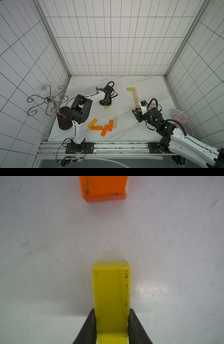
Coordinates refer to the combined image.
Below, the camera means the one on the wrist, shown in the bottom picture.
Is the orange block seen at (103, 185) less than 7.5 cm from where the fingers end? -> No.
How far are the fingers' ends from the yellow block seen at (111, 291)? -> Measured at the fingertips, my distance to the yellow block seen at (111, 291) is 3.5 cm.
